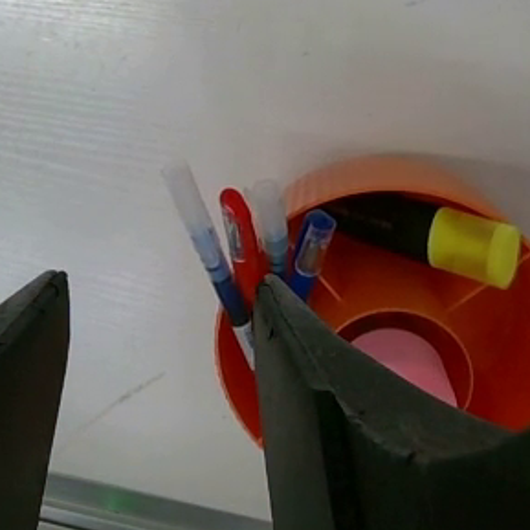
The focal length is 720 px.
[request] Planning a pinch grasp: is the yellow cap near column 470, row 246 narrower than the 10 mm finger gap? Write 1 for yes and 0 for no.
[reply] 0
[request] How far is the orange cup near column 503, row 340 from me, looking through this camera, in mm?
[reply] ~347 mm
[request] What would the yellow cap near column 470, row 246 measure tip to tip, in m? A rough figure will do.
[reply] ~0.04 m
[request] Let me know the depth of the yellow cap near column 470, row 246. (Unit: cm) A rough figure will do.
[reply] ~29 cm
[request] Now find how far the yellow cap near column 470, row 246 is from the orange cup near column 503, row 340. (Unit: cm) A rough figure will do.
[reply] ~9 cm
